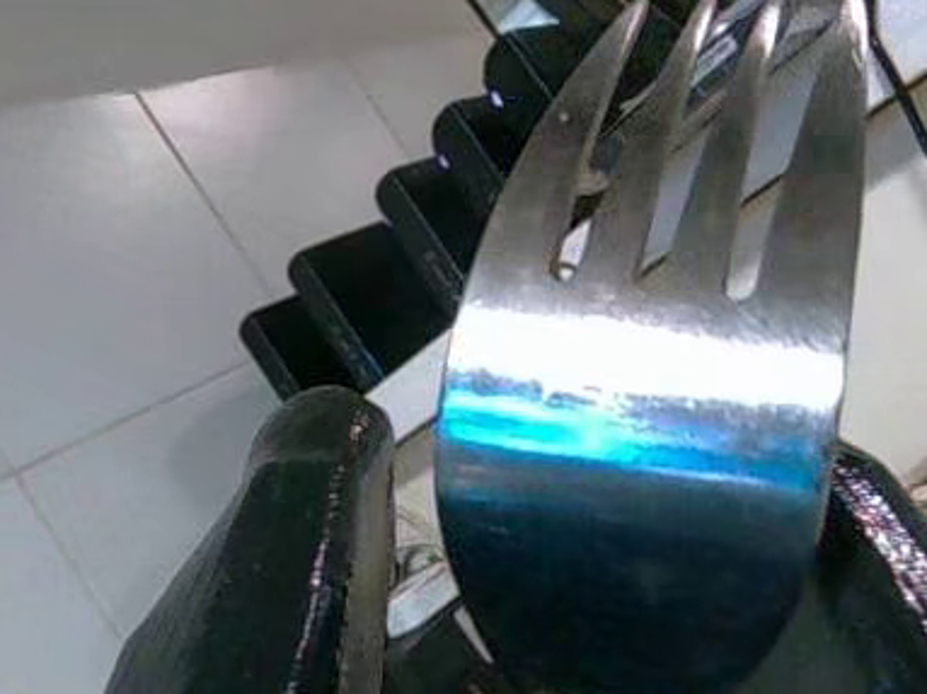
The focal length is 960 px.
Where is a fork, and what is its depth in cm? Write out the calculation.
Location: (640, 414)
Opposite edges: (441, 414), (829, 472)
Apparent size = √((829 - 441)² + (472 - 414)²) = 392 px
Actual size ≈ 2.9 cm
Depth = focal length × actual size / apparent size = 960 × 2.9 / 392 = 7.1 cm
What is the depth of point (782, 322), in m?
0.074
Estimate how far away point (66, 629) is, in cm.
67.7
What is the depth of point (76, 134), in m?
0.865
